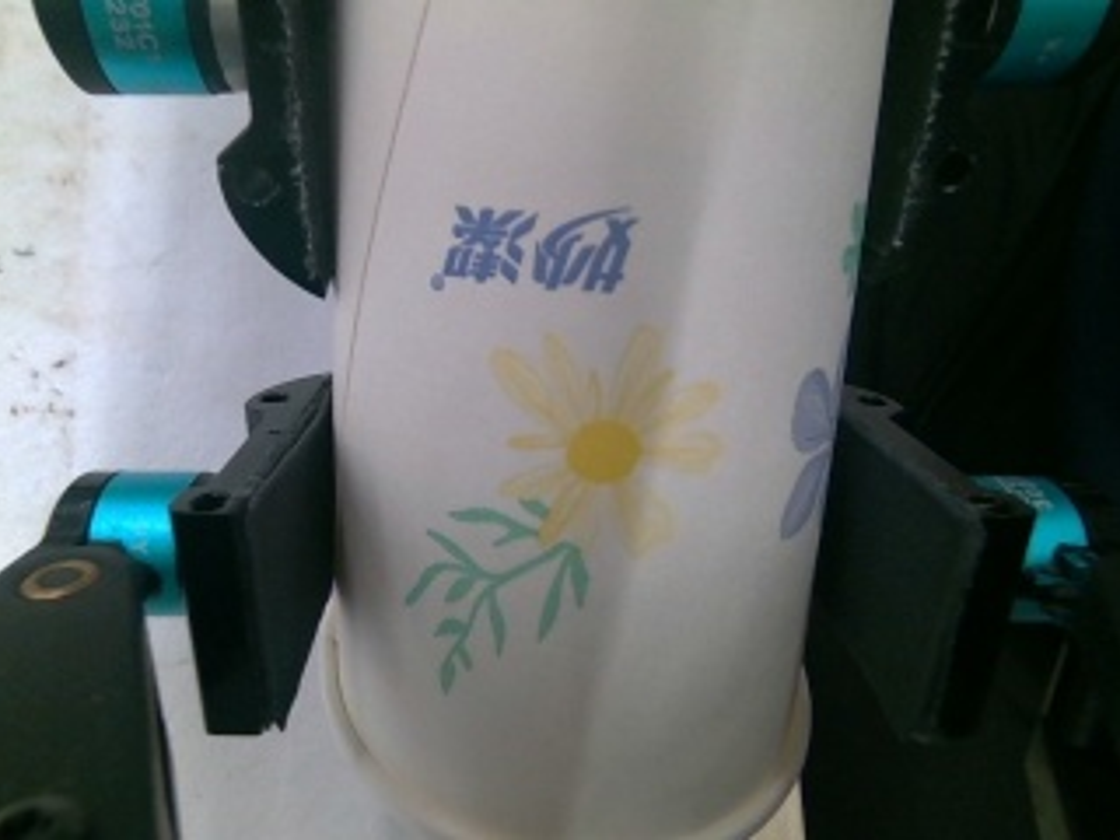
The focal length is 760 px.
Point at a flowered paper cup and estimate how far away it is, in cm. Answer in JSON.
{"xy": [596, 435], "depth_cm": 6.1}
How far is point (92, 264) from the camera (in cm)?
17.1
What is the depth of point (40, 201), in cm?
17.3
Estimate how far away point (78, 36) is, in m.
0.070
